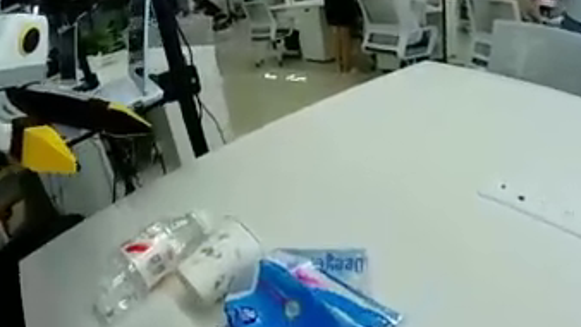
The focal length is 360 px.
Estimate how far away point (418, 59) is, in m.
2.891
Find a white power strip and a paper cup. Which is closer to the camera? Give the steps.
White power strip: pixel (561, 219), depth ≈ 38.9 cm
Paper cup: pixel (217, 269), depth ≈ 33.6 cm
Compare the depths: 33.6 < 38.9
Closer: paper cup
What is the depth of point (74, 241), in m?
0.481
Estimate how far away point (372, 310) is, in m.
0.295
